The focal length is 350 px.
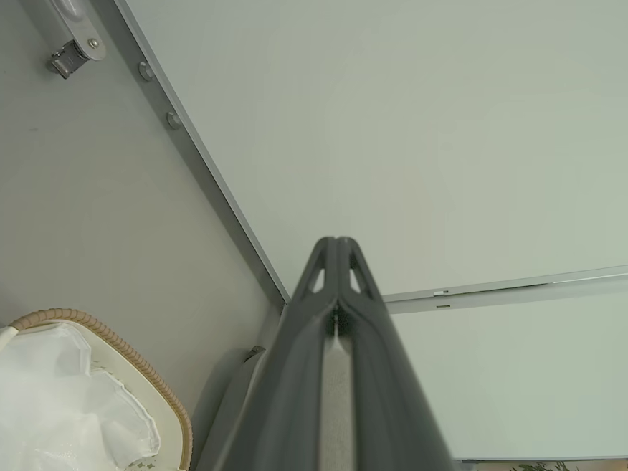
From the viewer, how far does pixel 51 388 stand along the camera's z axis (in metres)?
0.411

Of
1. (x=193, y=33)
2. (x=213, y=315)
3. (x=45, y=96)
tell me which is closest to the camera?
(x=45, y=96)

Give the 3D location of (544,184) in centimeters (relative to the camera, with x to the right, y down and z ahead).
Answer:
(45.1, -10.0, 65.8)

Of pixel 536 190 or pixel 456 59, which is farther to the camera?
pixel 536 190

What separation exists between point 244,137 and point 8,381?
0.524m

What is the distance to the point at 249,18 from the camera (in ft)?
1.869

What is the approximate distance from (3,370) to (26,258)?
0.164m

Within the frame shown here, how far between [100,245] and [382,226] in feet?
1.796

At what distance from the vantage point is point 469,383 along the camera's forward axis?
1.100 metres

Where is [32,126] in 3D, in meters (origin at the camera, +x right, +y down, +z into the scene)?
(-0.404, -0.156, 0.495)

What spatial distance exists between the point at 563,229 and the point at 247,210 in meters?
0.692

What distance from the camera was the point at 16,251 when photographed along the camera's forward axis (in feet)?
1.492

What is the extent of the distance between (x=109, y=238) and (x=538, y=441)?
156.2 cm

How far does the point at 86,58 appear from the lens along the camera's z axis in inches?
20.68

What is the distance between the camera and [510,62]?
1.768 ft

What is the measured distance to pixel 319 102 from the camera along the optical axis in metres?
0.638

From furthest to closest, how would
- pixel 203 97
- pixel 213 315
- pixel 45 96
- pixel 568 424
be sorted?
pixel 568 424 → pixel 213 315 → pixel 203 97 → pixel 45 96

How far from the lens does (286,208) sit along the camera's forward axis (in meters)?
0.798

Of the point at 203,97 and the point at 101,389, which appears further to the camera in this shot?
the point at 203,97

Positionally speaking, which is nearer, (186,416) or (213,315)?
(186,416)

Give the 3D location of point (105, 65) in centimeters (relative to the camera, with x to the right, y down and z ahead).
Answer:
(-37.9, -30.9, 62.7)

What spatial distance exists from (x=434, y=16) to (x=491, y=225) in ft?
1.421

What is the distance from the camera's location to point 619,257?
72.7 centimetres
